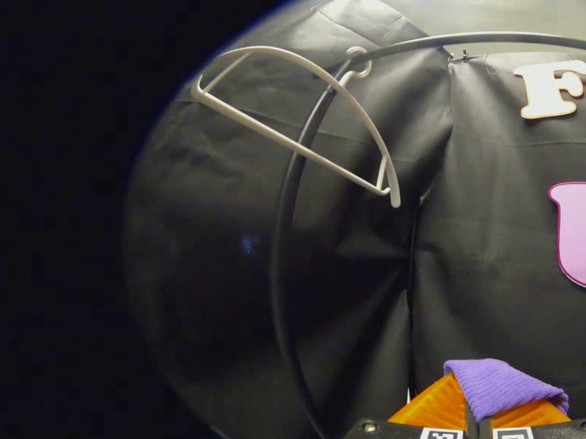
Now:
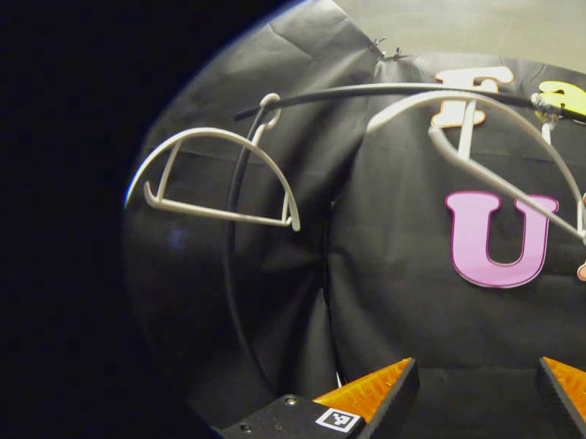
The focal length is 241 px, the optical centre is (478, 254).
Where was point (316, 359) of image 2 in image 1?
[386, 373]
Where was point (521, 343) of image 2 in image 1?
out of view
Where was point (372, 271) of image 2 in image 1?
[467, 270]
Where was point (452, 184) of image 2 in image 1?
[553, 175]
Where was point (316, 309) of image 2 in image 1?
[395, 314]
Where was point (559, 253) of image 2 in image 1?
out of view
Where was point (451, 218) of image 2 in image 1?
[556, 211]
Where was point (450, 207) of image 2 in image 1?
[554, 200]
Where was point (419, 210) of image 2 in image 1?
[519, 203]
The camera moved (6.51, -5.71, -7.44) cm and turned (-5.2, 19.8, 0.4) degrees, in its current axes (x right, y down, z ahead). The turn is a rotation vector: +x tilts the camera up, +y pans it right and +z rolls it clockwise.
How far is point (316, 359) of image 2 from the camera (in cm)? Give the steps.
Same point in image 1: (386, 373)
Lens distortion: too large to triangulate
Depth by eye ~ 48.4 cm
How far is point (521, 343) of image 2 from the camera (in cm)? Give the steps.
Same point in image 1: out of view, so can't triangulate
Depth by eye ~ 62.8 cm
